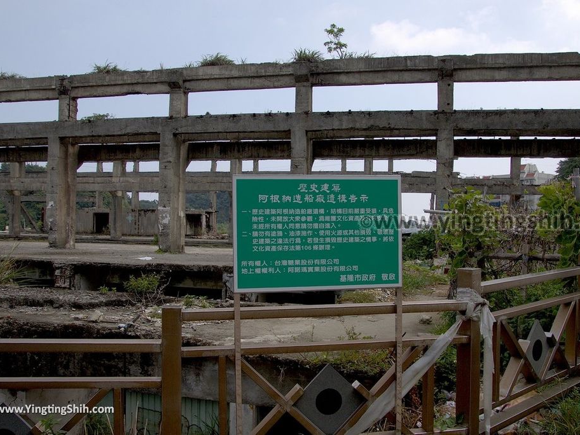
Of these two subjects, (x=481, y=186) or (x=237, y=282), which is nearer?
(x=237, y=282)

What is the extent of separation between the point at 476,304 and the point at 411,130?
10125mm

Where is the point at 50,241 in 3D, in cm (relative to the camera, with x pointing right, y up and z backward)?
(-762, -76, -1440)

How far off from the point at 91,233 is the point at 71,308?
20.7 meters

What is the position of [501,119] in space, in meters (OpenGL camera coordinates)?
(5.44, 2.51, -11.28)

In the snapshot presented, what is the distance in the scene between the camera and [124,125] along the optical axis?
1367 cm

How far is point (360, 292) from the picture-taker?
27.7 ft

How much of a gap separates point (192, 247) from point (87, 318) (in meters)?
10.7

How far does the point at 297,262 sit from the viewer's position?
2.40 m

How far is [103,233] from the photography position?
2633cm

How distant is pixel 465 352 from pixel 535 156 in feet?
38.8

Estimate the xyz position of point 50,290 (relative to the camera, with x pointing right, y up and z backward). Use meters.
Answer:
(-4.58, -1.39, -8.65)

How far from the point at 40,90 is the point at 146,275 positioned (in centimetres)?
922

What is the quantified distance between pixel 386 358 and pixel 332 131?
856 cm

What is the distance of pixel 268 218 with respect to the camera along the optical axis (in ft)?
7.81

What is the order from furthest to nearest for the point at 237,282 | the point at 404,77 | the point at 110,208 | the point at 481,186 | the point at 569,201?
the point at 110,208 → the point at 481,186 → the point at 404,77 → the point at 569,201 → the point at 237,282

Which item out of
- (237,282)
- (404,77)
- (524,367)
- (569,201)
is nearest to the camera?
(237,282)

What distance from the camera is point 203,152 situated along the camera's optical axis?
14521 mm

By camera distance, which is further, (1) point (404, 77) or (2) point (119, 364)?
(1) point (404, 77)

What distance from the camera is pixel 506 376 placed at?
10.4ft

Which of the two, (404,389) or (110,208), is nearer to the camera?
(404,389)

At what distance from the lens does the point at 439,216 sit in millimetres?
6181

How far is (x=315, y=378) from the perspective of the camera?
2530 mm
